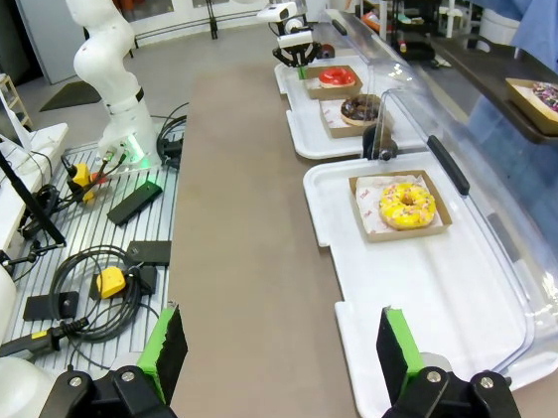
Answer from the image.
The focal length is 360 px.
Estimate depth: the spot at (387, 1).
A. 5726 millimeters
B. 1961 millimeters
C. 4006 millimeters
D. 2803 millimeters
D
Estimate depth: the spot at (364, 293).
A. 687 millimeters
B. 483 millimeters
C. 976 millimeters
B
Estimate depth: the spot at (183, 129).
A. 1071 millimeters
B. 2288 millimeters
A
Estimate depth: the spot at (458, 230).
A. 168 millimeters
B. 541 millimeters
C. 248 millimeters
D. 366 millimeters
B
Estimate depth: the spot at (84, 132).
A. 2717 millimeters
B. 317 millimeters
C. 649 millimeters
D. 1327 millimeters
A
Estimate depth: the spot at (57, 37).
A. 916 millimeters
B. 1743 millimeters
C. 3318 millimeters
C
